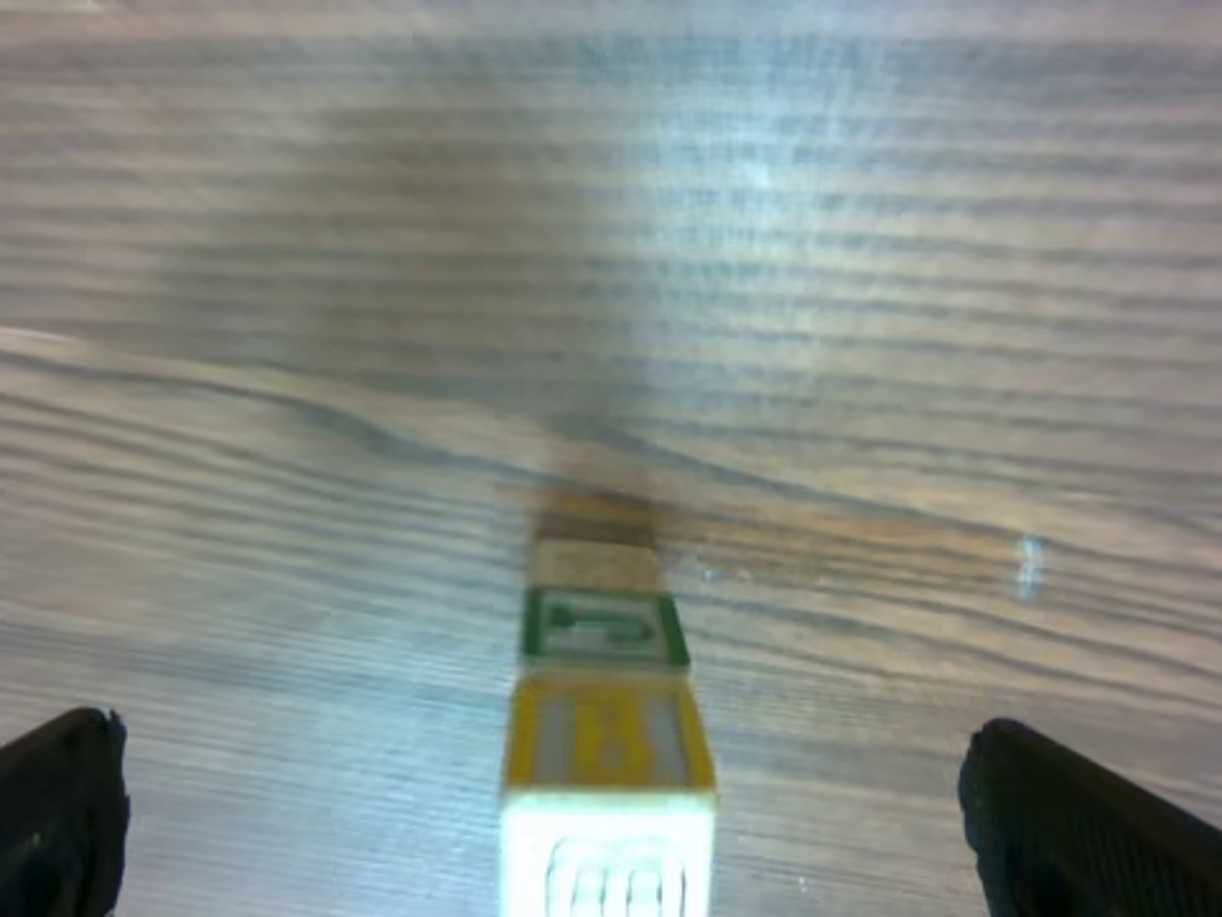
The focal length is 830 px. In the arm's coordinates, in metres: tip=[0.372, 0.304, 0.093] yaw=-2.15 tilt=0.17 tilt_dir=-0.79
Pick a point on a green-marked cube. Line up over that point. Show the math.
Green-marked cube: at (594, 627)
Where the gripper would land: (555, 490)
Error right in the image ≈ 0.006 m
Error up in the image ≈ -0.011 m
Image right, in the arm's axes = (cos(yaw), sin(yaw)) = (cos(-2.15), sin(-2.15)) = (-0.547, -0.837)
Image up, in the arm's axes = (-sin(yaw), cos(yaw)) = (0.837, -0.547)
Move = error right × image right + error up × image up = 0.006 × (-0.547, -0.837) + (-0.011) × (0.837, -0.547) = (-0.012, 0.001) m
Target = tip + move = (0.372, 0.304) + (-0.012, 0.001) = (0.360, 0.305) m
Distance to move = √((-0.012)² + 0.001²) = 0.012 m
Lined up before moving (within 0.02 m)? 0.012 < 0.02, so yes
